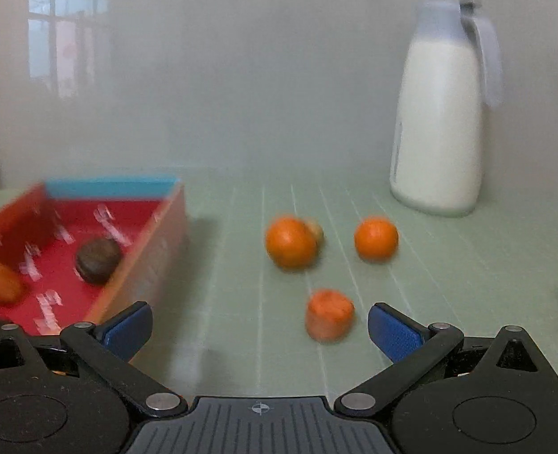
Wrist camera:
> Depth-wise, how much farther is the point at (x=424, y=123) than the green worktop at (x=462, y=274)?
about 8.3 cm
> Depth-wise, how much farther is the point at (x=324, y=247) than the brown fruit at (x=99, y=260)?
about 7.9 cm
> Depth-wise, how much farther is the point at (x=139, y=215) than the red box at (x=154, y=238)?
about 9.7 cm
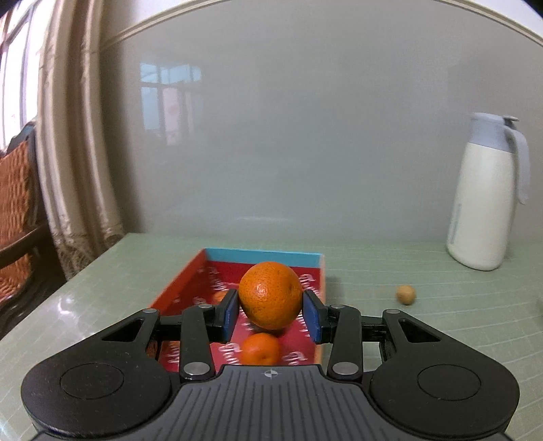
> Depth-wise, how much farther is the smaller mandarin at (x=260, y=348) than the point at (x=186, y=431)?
about 17.1 cm
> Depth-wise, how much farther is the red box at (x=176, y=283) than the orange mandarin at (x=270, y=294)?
about 15.4 cm
